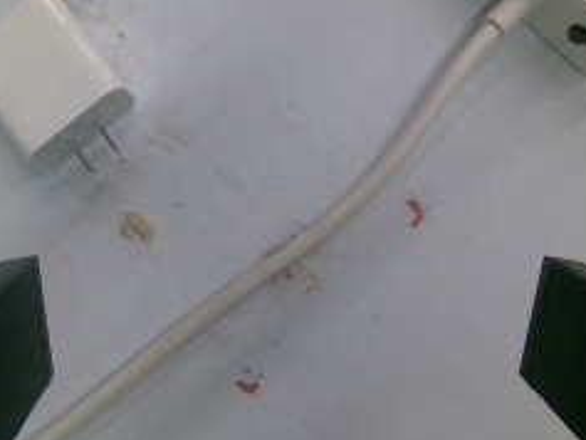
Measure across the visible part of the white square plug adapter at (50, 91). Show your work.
True size ≈ 4.4 cm
Edge pixels: (4, 125), (100, 56)
Size in the image = √((100 - 4)² + (125 - 56)²) = 118 px
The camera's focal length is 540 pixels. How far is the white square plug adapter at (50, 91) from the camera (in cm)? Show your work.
Distance = focal length × true size / size in the image = 540 × 4.4 / 118 = 20.1 cm
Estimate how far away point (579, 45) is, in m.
0.20
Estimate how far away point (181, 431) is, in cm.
22.2
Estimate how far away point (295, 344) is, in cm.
21.7
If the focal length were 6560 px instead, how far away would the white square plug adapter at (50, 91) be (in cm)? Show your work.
Distance = focal length × true size / size in the image = 6560 × 4.4 / 118 = 244.6 cm
